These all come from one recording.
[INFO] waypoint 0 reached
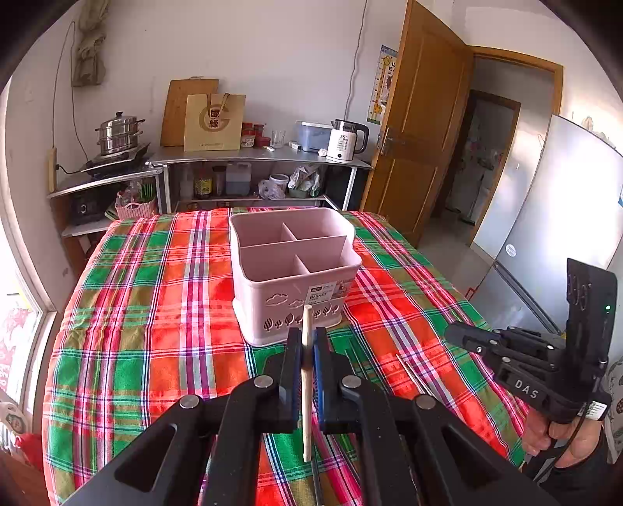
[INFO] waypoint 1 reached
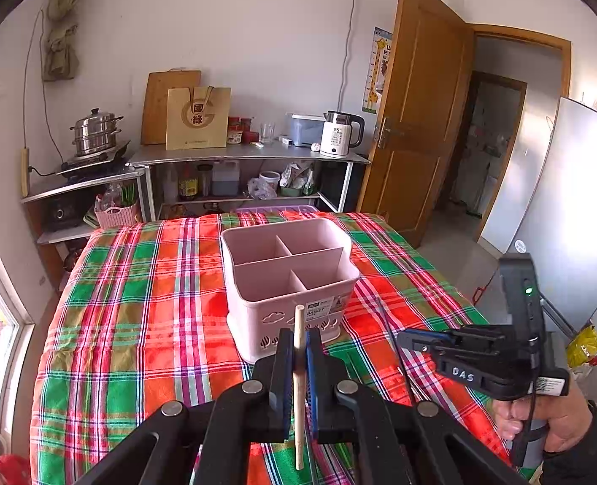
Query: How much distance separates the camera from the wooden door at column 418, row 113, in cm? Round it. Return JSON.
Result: {"answer_cm": 131}
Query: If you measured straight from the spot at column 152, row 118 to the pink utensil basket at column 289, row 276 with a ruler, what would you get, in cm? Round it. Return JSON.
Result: {"answer_cm": 140}
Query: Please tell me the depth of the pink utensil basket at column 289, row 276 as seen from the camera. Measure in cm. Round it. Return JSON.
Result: {"answer_cm": 31}
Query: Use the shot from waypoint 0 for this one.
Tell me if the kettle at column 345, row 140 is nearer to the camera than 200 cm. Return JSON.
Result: {"answer": true}
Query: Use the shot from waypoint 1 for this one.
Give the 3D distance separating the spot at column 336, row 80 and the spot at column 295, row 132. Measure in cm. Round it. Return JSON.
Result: {"answer_cm": 52}
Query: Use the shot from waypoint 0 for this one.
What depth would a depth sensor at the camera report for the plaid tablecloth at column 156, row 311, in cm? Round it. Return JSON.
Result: {"answer_cm": 30}
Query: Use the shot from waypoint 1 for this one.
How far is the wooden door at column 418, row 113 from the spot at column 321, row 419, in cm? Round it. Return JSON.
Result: {"answer_cm": 166}
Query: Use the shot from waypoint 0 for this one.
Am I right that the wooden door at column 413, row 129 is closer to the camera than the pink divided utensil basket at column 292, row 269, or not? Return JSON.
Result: {"answer": false}
